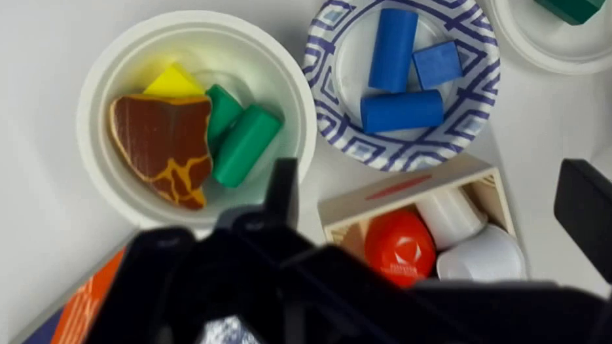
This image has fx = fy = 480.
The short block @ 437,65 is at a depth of 389mm.
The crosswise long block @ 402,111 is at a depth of 378mm.
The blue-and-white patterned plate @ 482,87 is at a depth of 382mm.
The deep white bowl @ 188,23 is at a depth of 311mm.
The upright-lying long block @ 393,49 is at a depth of 373mm.
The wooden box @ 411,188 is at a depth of 367mm.
